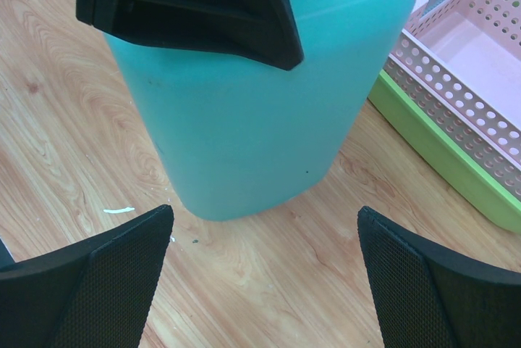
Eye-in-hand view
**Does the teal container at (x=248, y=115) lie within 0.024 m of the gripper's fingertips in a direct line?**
nope

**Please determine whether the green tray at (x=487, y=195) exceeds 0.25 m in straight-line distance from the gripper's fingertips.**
yep

